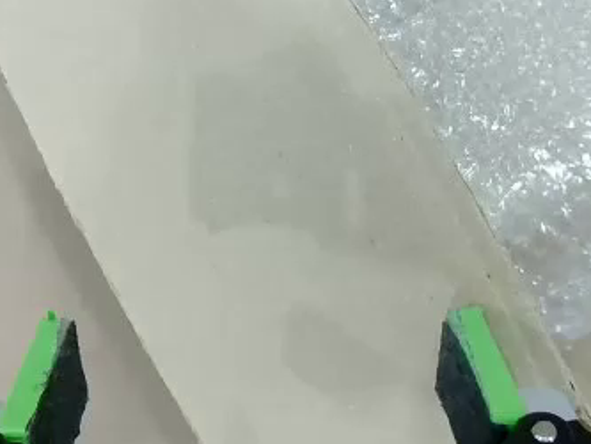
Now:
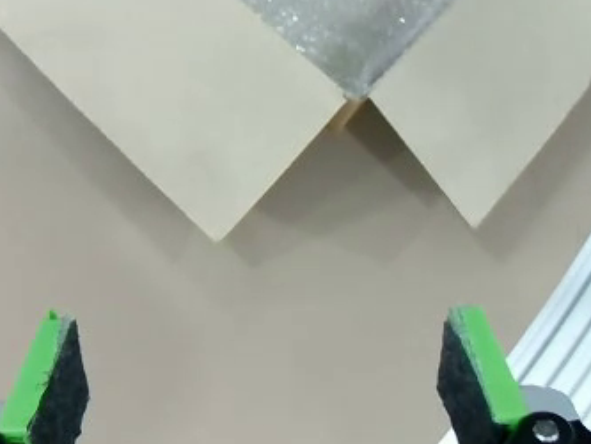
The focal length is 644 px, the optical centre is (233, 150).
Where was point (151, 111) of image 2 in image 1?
[148, 268]
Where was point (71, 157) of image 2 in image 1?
[23, 248]
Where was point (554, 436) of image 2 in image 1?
on the gripper
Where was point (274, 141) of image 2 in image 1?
out of view
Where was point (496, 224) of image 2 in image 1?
out of view
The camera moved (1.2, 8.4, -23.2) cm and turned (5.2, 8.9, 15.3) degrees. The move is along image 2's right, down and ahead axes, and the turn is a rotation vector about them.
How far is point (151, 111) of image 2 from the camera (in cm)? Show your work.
In image 1: (148, 268)
Lens distortion: small
With the camera's turn undone = (148, 268) rotated by (-5.2, -8.9, -15.3) degrees = (86, 367)
Disparity in y = 367 - 111 = 256 px
Pixels from centre = 367 - 150 = 217 px
Depth = (focal length · move down - pixels from centre · move ahead) / disparity = (644 · 8.4 - 217 · (-23.2)) / 256 = (5409.6 - (-5034.4)) / 256 = 10444 / 256 = 40.8 cm
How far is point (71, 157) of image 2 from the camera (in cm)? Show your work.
In image 1: (23, 248)
Lens distortion: too large to triangulate
Depth ≈ 46.5 cm
